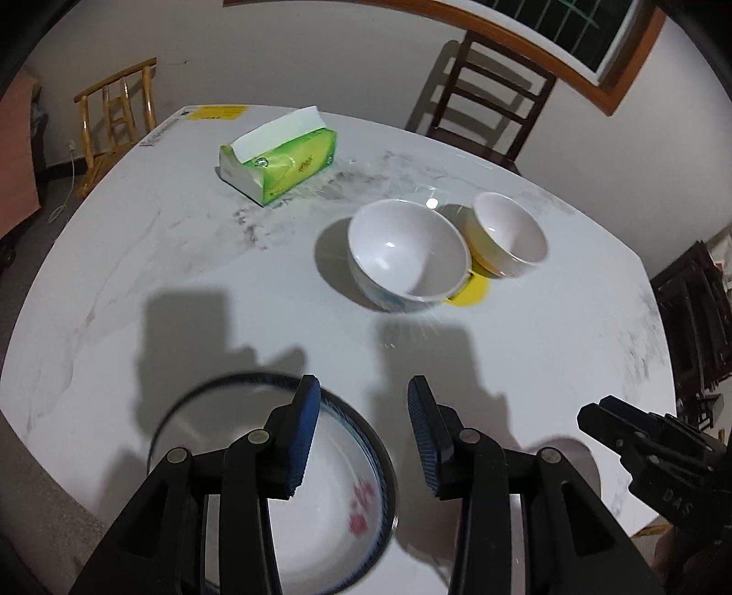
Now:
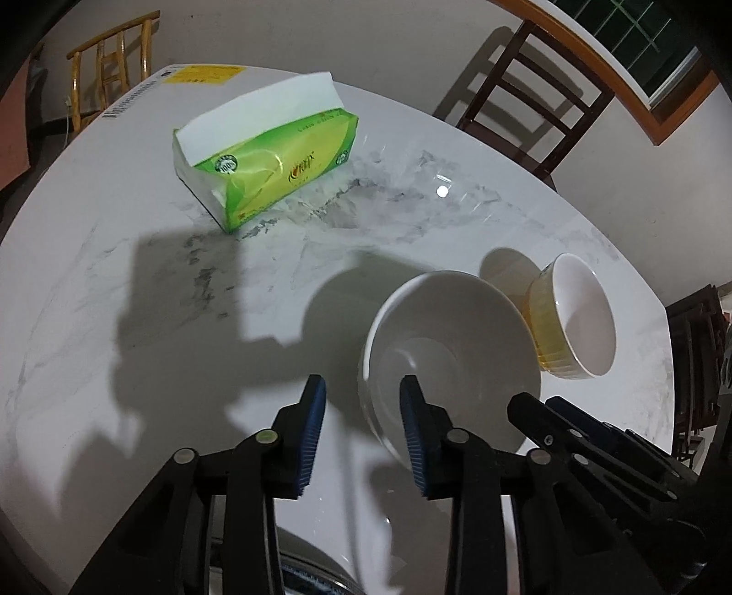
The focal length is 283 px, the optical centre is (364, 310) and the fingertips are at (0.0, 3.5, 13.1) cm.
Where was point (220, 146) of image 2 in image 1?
[256, 153]
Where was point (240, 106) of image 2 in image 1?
[265, 130]
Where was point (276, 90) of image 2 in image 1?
[285, 120]
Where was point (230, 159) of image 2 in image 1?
[263, 160]
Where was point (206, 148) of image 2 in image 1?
[248, 154]
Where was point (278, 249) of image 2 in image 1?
[295, 212]
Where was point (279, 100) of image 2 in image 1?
[288, 125]
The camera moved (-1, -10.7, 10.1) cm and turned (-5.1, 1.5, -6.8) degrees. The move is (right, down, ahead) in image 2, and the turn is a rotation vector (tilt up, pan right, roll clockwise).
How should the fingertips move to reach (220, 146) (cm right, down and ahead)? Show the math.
Match in image 1: (256, 153)
Lens distortion: too large to triangulate
Depth ≈ 14.3 cm
Right of the camera ≈ -9.4 cm
Down from the camera ≈ -10.7 cm
From the fingertips = (right, down, depth) - fingertips = (-9.4, -10.7, 14.3) - (0.0, 3.5, 13.1) = (-9.4, -14.2, 1.2) cm
Between the fingers? no
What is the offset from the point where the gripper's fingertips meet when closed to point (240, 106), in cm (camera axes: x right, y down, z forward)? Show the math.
Match in image 1: (265, 130)
Lens distortion: too large to triangulate
Depth ≈ 14.0 cm
Right of the camera ≈ -8.4 cm
Down from the camera ≈ -13.8 cm
From the fingertips = (right, down, depth) - fingertips = (-8.4, -13.8, 14.0) - (0.0, 3.5, 13.1) = (-8.4, -17.3, 0.9) cm
Between the fingers? no
